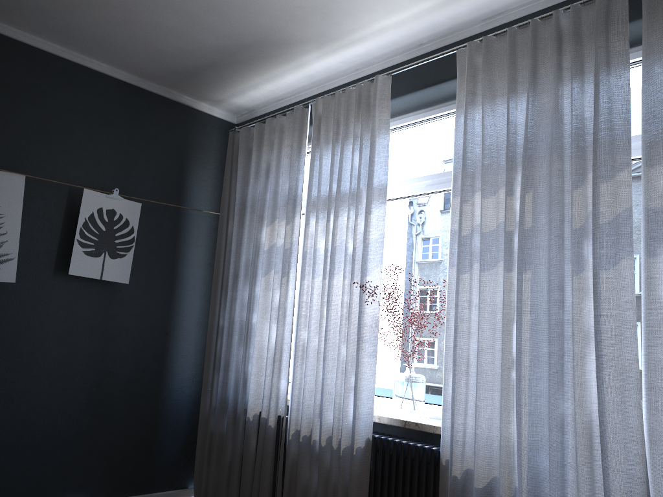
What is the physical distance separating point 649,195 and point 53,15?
130 inches

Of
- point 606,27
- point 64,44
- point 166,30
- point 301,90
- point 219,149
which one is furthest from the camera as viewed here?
point 219,149

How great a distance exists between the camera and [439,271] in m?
3.35

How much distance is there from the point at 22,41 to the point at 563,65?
319 cm

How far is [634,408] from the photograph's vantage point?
214 cm

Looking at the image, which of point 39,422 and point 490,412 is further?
point 39,422

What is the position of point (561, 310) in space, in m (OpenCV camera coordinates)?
(0.94, 0.22, 2.35)

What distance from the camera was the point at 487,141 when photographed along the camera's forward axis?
9.01ft

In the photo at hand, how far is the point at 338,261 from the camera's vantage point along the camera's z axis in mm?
3371

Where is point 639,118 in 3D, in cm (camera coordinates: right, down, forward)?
(144, -65, 268)

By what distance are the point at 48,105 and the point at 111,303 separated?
4.42 ft

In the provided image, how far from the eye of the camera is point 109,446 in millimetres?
3855

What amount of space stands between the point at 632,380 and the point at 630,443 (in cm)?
23

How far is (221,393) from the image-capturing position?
401 cm

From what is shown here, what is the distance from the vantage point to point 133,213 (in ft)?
13.0

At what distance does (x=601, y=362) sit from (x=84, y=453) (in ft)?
10.4

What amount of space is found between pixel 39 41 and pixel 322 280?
2.37m

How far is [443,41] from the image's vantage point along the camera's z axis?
3.30m

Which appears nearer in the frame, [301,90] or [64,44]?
[64,44]

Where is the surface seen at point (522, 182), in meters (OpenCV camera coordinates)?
(0.86, -0.34, 2.58)

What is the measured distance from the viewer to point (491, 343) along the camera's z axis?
2586 millimetres

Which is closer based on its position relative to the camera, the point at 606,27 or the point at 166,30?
the point at 606,27

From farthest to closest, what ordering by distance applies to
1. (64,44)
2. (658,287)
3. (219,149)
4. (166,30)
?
(219,149) → (64,44) → (166,30) → (658,287)
